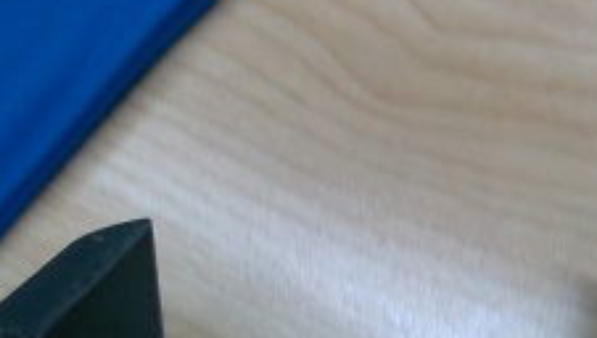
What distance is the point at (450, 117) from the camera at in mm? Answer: ~126 millimeters
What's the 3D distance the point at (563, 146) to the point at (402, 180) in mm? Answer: ~36 millimeters
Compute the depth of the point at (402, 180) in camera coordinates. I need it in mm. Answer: ~119 millimeters
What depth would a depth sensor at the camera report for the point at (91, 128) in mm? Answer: ~135 millimeters
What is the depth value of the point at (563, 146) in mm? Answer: ~119 millimeters
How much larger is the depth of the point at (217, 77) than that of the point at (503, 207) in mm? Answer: ~26 millimeters
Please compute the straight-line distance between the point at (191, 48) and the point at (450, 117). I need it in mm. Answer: ~65 millimeters
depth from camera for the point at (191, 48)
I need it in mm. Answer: ~145 millimeters
